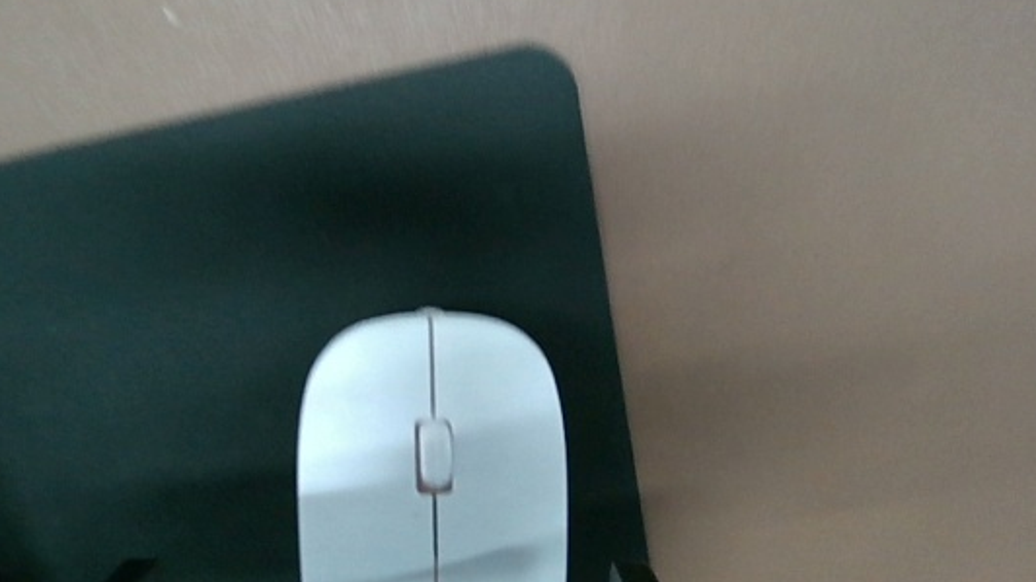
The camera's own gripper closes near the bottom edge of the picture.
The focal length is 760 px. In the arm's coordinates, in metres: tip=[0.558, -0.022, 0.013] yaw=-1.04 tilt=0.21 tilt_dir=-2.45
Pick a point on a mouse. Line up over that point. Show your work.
Mouse: at (431, 518)
Going straight down, the gripper lands at: (389, 574)
Offset right in the image ~ 0.010 m
Offset up in the image ~ 0.013 m
Image right, in the arm's axes = (cos(yaw), sin(yaw)) = (cos(-1.04), sin(-1.04)) = (0.506, -0.862)
Image up, in the arm's axes = (-sin(yaw), cos(yaw)) = (0.862, 0.506)
Move = offset right * image right + offset up * image up = 0.010 * (0.506, -0.862) + 0.013 * (0.862, 0.506) = (0.016, -0.002) m
Target = tip + move = (0.558, -0.022) + (0.016, -0.002) = (0.574, -0.024) m
Length of the move = sqrt(0.016**2 + (-0.002)**2) = 0.016 m
Lined up to begin with (within 0.02 m)? 0.016 < 0.02, so yes
